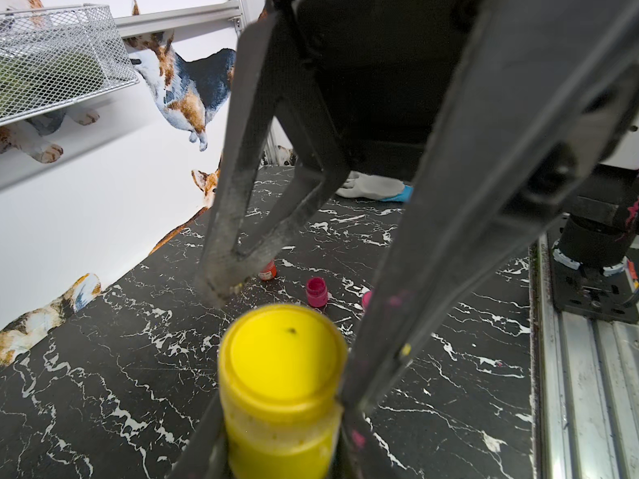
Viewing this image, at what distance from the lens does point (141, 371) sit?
14.82 inches

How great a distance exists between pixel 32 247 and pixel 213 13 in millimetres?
662

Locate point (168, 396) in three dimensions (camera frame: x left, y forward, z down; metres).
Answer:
(0.203, 0.346, 0.196)

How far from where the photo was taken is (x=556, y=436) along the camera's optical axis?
0.962ft

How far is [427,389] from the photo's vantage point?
1.092 feet

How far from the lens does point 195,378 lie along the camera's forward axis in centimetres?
36.2

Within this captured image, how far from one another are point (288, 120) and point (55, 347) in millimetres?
599

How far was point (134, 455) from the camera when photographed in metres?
0.06

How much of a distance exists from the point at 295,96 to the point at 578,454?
0.38 metres

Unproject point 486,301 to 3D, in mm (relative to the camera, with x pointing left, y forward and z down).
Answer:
(-226, 414, 80)

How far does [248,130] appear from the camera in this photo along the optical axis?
0.248 ft

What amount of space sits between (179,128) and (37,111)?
1.139ft

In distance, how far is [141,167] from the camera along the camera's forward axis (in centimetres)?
60.2

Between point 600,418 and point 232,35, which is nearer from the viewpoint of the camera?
point 600,418

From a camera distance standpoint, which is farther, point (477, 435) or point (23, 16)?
point (23, 16)

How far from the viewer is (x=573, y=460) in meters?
0.28

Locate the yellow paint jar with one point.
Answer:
(279,422)

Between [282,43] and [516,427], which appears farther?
[516,427]
